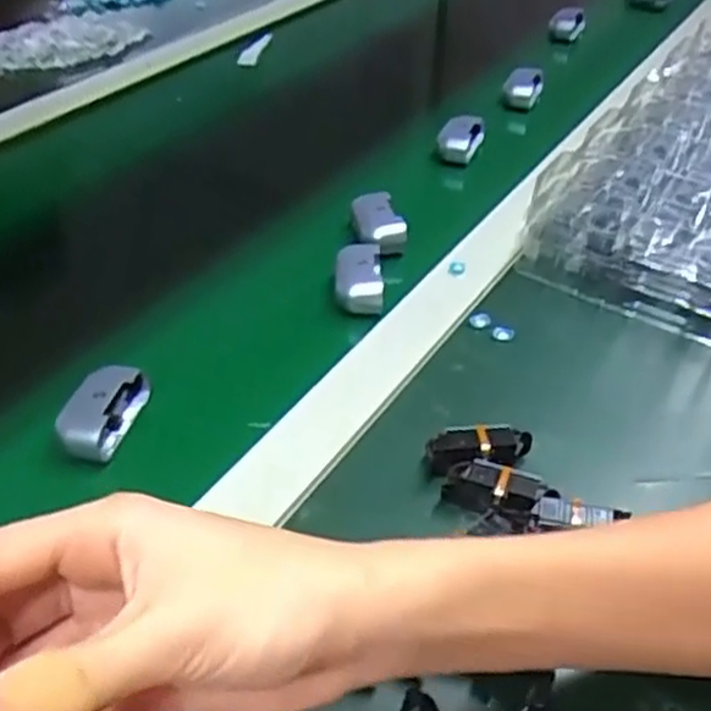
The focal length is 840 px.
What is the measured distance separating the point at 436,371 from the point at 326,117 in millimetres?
829

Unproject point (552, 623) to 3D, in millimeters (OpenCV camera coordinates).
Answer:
(67, 91, 279)

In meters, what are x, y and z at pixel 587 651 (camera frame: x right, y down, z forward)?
(0.082, 0.105, 0.291)

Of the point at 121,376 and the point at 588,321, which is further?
the point at 588,321

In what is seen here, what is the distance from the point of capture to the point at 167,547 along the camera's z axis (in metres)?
0.25

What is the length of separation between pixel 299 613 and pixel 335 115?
1.11m

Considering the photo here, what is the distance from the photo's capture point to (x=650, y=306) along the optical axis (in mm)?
537

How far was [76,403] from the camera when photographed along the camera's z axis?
445 mm

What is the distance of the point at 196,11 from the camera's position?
3.486 ft

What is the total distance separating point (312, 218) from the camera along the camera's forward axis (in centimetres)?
66.8

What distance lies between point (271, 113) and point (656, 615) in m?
0.88

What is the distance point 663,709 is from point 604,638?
0.07 meters

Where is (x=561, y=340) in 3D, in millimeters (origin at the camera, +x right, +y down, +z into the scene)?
(130, -10, 525)

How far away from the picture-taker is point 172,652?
22.7 centimetres

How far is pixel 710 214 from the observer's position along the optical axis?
1.823 ft

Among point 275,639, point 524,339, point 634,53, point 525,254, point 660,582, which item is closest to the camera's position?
point 275,639

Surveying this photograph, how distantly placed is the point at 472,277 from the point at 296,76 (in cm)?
62.9

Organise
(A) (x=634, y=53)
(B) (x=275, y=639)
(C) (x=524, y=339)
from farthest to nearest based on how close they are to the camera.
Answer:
(A) (x=634, y=53) > (C) (x=524, y=339) > (B) (x=275, y=639)

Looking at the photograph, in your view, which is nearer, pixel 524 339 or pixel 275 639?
pixel 275 639

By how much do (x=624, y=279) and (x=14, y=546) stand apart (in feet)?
1.36

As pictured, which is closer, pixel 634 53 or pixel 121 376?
pixel 121 376

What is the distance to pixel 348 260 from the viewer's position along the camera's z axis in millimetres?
556

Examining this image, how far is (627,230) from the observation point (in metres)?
0.54
